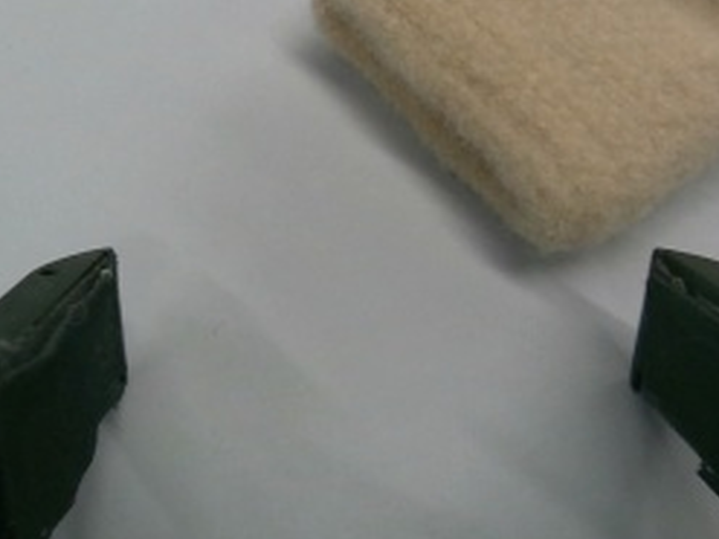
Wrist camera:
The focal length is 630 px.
Find the distance between the cream glove seen at (639, 59) and the camera. Measure in mm. 110
If you stretched a string from the bare grey mat seen at (1, 73) straight to the cream glove seen at (639, 59), how long would it be? Measure in mm. 125
What is the distance between the spot at pixel (323, 189) and the spot at pixel (317, 126), measured point to point? Measure in mm. 15
For this image, determine the depth of the spot at pixel (317, 126). Measure in mm. 124
Distance between the spot at pixel (607, 70) and the spot at pixel (227, 140) please
Measure in mm. 70
Give me the depth of the spot at pixel (323, 189). Measure in mm. 118
Estimate depth: the spot at pixel (68, 236). Measure in mm. 112
Depth reading at the bare grey mat seen at (1, 73)? Measure in mm. 127
